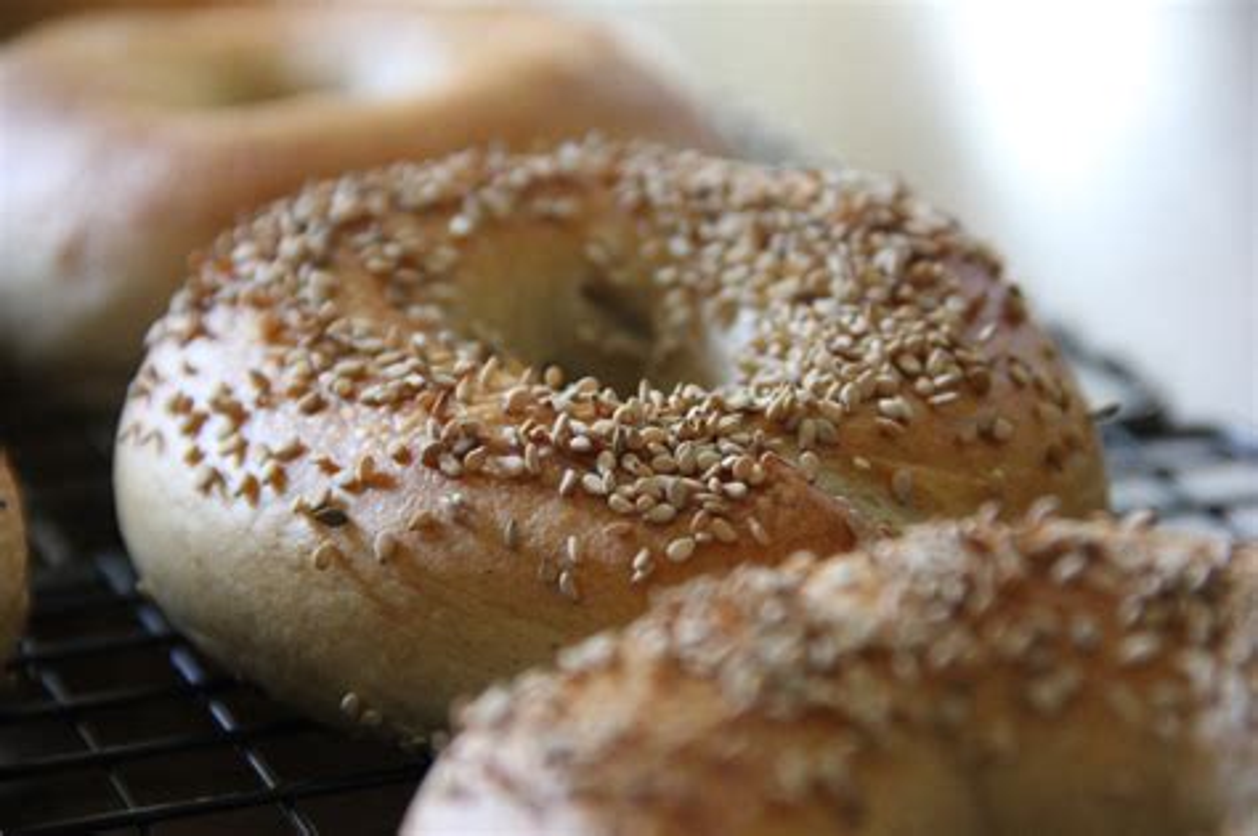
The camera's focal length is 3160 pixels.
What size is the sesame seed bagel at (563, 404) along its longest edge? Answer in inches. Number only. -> 3.9
